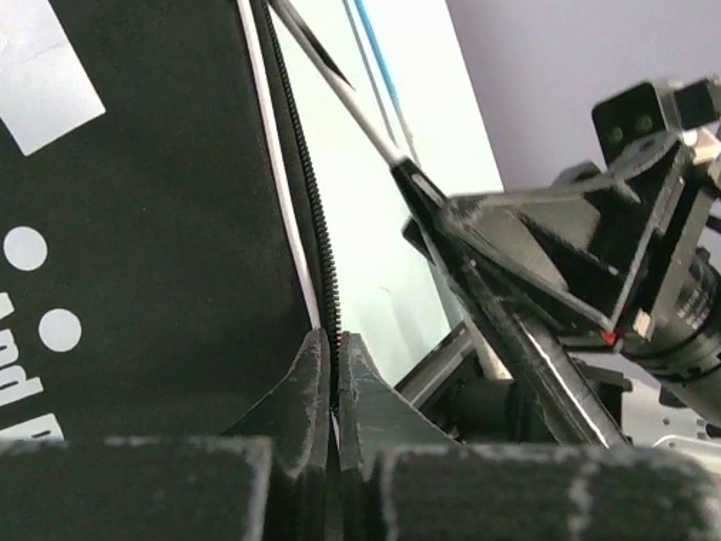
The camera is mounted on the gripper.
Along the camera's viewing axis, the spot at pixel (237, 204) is 15.8 centimetres out.
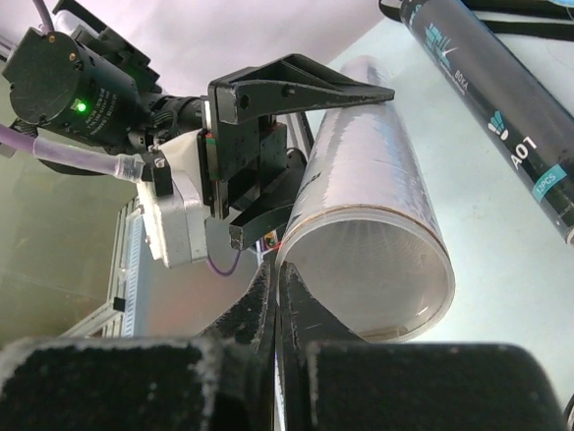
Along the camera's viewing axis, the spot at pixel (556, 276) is 33.6 centimetres out.
